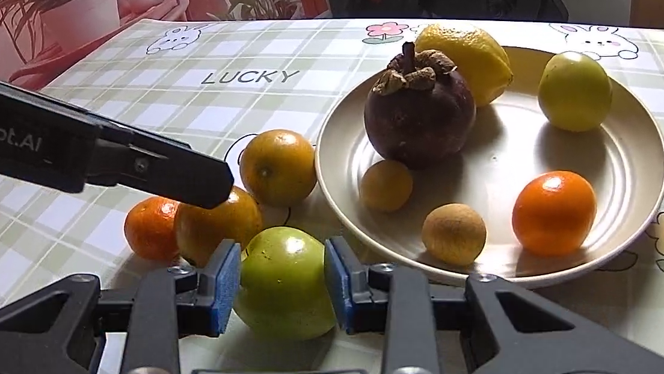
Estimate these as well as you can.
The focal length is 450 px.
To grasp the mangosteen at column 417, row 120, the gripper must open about 5.5 centimetres.
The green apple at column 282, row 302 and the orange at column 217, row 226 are 7.0 centimetres apart.
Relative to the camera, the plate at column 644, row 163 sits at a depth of 17.4 centimetres.
